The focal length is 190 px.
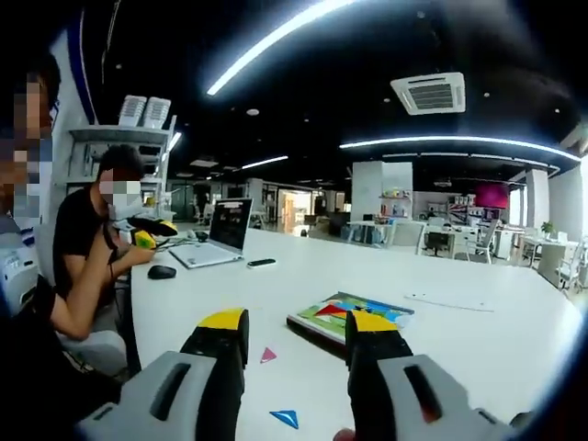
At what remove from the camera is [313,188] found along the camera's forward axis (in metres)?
5.574

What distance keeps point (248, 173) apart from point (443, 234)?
16.666 ft

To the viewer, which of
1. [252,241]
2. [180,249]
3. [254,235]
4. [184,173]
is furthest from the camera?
[184,173]

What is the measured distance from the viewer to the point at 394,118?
258.7 cm

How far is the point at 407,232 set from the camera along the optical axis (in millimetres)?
1934

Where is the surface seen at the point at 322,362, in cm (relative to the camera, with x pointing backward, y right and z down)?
(-23.8, 3.9, 21.5)

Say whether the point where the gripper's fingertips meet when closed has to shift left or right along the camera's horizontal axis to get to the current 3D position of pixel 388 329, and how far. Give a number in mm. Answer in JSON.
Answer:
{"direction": "right", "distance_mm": 35}

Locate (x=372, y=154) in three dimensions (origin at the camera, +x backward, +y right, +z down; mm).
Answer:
(-4818, 2083, -1833)

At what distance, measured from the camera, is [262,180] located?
5456 millimetres

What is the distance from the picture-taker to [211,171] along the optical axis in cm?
526.6

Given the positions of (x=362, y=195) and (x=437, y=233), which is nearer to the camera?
(x=437, y=233)

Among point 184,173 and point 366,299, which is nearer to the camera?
point 366,299

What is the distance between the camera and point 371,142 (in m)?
3.629

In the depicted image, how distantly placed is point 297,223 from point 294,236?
4083 millimetres

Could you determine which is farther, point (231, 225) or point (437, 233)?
point (437, 233)

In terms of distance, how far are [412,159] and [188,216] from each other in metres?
6.676

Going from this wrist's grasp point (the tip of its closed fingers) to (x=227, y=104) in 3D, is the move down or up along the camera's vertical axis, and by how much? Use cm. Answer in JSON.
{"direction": "up", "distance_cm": 202.2}

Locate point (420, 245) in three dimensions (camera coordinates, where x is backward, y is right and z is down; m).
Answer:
(-1.876, 1.406, 0.274)

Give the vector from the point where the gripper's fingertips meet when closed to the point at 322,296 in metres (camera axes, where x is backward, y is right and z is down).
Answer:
(-0.354, 0.058, 0.141)

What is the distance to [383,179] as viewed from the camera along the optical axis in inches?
156.48

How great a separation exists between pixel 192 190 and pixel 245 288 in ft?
18.751

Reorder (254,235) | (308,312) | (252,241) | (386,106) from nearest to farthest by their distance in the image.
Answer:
(308,312), (252,241), (254,235), (386,106)

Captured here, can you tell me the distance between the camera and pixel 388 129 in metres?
3.019

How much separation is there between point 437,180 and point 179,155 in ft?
24.464

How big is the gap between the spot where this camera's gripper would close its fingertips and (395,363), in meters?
0.080

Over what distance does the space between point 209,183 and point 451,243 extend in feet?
19.827

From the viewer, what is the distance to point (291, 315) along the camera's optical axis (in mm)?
342
